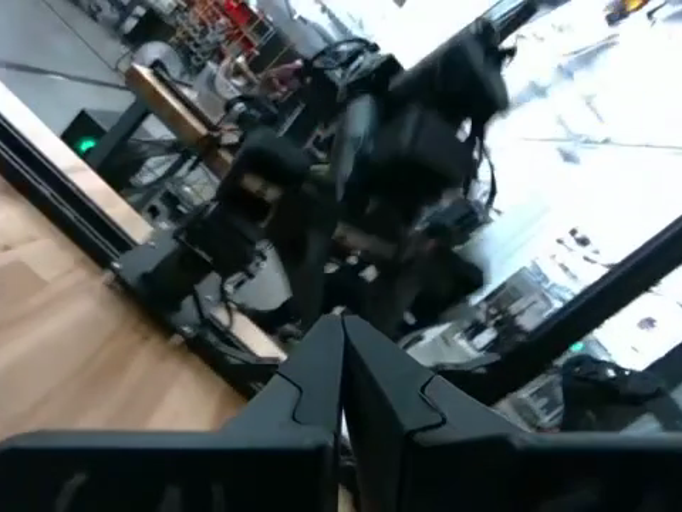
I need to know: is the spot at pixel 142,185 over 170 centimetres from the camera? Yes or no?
Yes.
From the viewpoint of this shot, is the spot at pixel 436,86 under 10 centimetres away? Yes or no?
No.
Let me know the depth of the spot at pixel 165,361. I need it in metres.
Approximately 0.496 metres.
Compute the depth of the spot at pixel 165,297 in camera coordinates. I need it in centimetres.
Approximately 53.8 centimetres.
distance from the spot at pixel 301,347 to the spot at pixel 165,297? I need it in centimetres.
Approximately 49.7 centimetres.
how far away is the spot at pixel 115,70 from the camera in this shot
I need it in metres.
Approximately 4.290 metres.
